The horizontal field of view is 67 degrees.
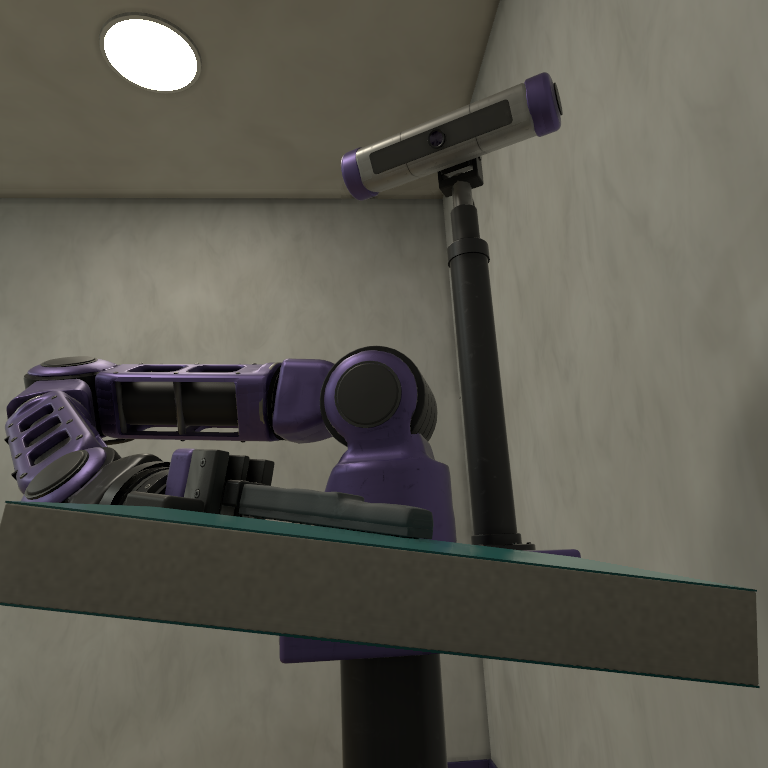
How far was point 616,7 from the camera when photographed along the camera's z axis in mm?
1195

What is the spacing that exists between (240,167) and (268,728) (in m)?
2.492

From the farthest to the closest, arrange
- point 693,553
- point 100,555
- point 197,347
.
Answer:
point 197,347, point 693,553, point 100,555

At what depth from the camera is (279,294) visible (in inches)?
113.51

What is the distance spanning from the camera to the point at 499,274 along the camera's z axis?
2.082 metres

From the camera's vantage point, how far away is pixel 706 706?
0.954 meters

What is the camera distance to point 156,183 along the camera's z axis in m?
2.872

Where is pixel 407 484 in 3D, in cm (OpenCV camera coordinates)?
(2.2, 9.2, 52.9)

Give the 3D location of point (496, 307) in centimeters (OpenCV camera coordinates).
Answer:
(41.5, -28.3, 213.1)

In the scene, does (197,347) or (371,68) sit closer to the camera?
(371,68)

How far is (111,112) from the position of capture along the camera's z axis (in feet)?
7.905

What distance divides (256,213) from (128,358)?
0.979 meters

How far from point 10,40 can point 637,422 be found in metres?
2.431

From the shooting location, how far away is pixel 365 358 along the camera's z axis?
1.899ft

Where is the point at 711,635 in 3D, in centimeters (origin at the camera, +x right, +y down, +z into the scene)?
(7.8, 6.0, 13.7)

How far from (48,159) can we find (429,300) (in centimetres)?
190.3

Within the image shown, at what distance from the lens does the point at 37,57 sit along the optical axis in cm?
213.4

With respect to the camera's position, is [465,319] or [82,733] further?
[82,733]

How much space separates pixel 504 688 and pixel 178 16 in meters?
2.677

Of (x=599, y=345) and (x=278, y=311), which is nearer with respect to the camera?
(x=599, y=345)

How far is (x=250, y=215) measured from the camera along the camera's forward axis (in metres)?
2.997

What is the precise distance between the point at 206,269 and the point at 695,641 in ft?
9.805

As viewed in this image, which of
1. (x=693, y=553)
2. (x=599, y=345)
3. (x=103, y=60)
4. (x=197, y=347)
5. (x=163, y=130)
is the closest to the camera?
(x=693, y=553)
